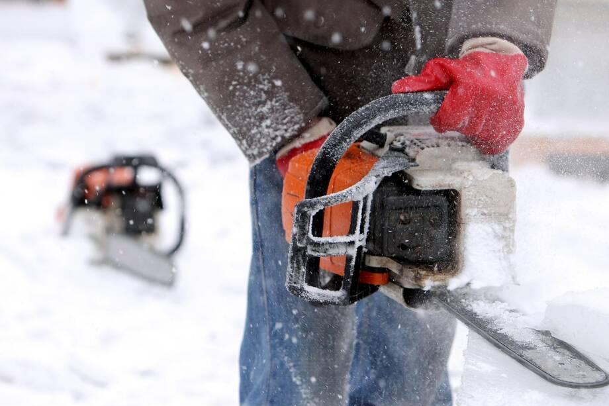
Question: Say how far the red glove @ (476,97) is from the chainsaw top handle @ (361,128). Use cm.
Answer: 12.1

